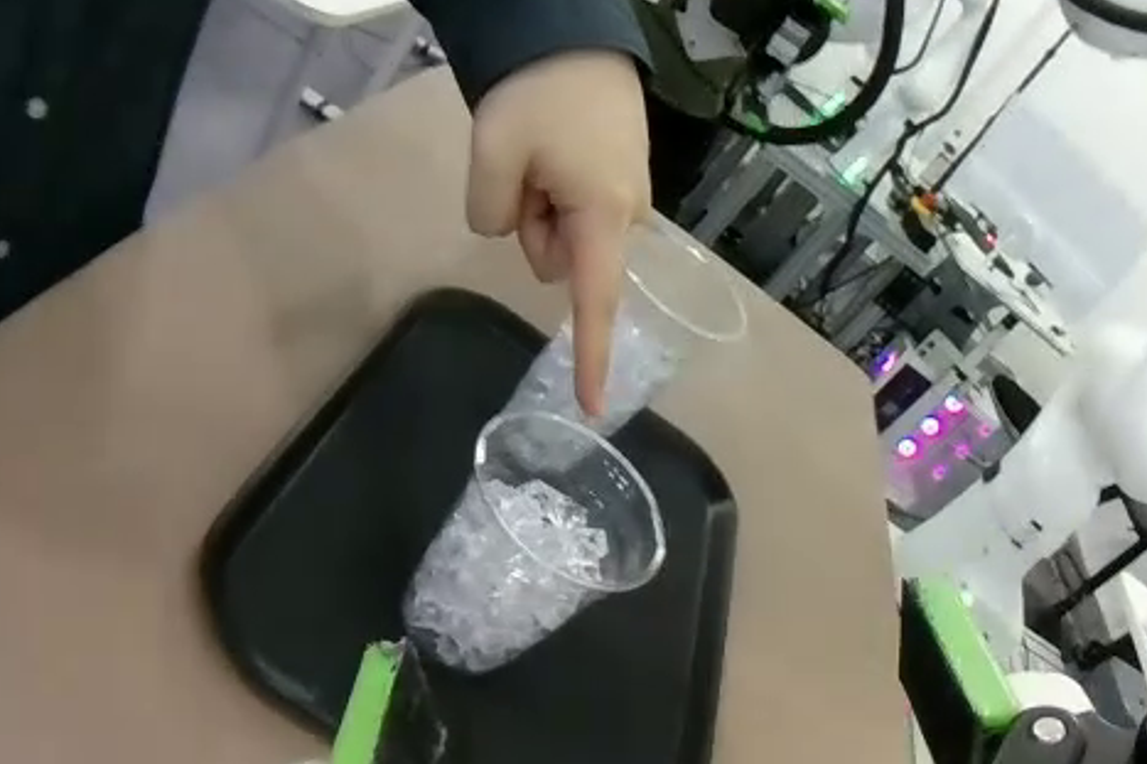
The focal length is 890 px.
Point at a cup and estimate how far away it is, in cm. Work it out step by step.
Position in the image: (575, 502)
Endpoints: (491, 669), (599, 438)
Span in pixels = √((599 - 491)² + (669 - 438)²) = 255 px
Physical span ≈ 11.8 cm
Depth = focal length × physical span / span in pixels = 890 × 11.8 / 255 = 41.2 cm
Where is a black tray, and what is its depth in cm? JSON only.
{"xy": [575, 745], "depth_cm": 40.2}
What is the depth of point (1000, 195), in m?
2.406
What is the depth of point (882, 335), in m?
2.737
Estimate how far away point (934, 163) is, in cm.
284.5
